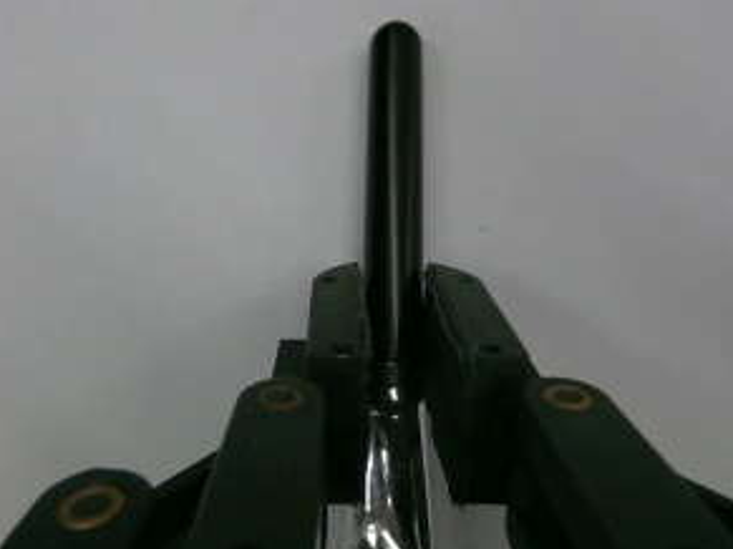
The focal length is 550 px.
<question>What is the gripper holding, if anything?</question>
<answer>It is holding a slim black rod with a rounded tip and a shiny metal lower part.</answer>
<question>Could you estimate how far the surface at (552, 127) is from the camera? Use inches. Digits only.</question>
<answer>4.9</answer>
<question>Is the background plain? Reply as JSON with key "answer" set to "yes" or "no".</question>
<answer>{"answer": "yes"}</answer>
<question>The surface at (182, 49) closer than 10 in to the lens? (yes/no)</question>
<answer>Yes</answer>
<question>Give the depth of the slim black stick @ (394, 127) relative to the camera. Use inches. Digits only.</question>
<answer>3.7</answer>
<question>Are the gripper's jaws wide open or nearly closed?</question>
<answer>Nearly closed</answer>
